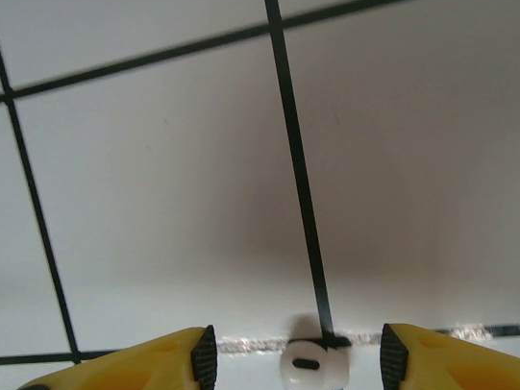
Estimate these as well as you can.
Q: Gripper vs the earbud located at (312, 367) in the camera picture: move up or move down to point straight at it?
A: down
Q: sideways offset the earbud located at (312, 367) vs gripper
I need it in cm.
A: right by 0.5
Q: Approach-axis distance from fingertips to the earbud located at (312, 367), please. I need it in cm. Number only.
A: 1.3
